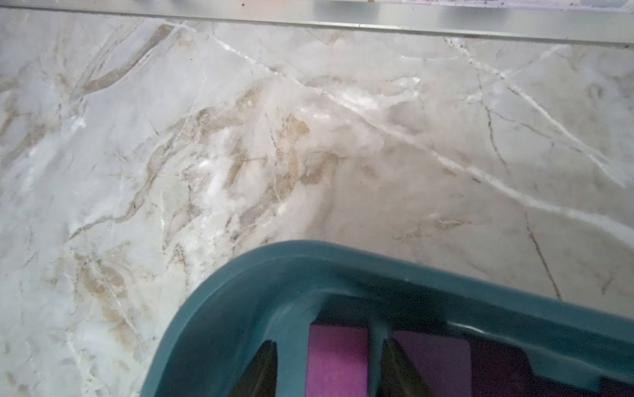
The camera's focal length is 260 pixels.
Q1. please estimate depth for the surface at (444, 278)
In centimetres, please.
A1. 7.6

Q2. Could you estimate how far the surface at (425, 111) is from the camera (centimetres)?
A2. 15.7

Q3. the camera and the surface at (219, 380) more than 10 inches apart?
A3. Nope

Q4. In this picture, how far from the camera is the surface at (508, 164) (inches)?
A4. 5.5

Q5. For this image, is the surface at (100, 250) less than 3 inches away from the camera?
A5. Nope

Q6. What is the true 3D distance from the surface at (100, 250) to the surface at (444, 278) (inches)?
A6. 8.2

